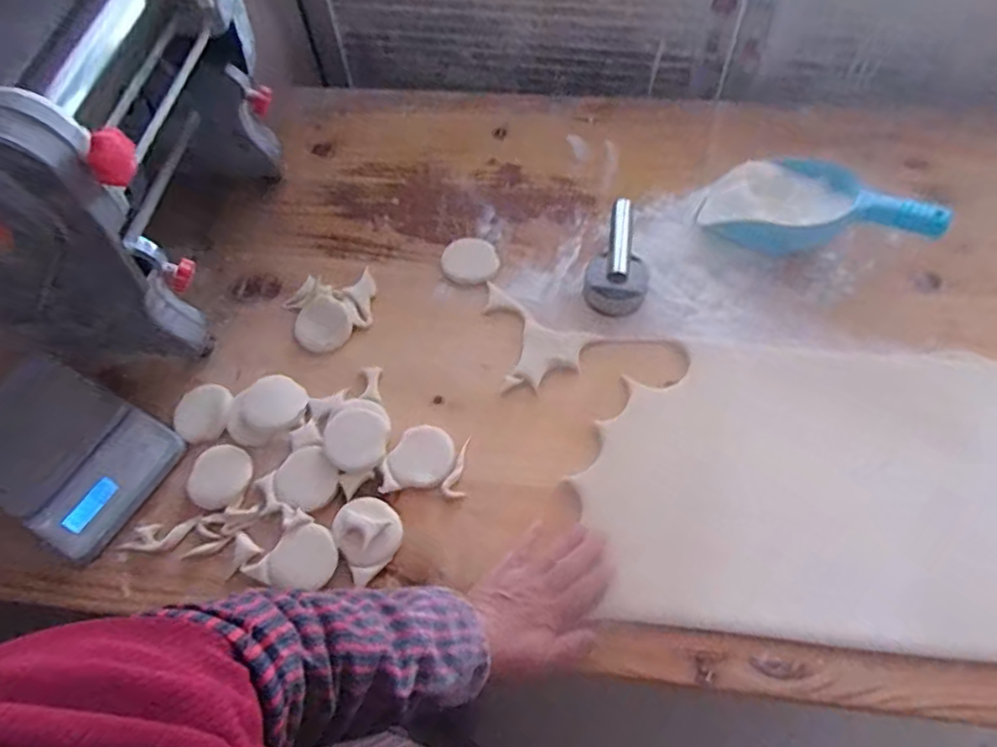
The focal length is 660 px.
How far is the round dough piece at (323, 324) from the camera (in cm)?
80.6
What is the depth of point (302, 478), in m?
0.702
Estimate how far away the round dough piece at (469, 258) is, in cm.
84.7
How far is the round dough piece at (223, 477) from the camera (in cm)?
71.9
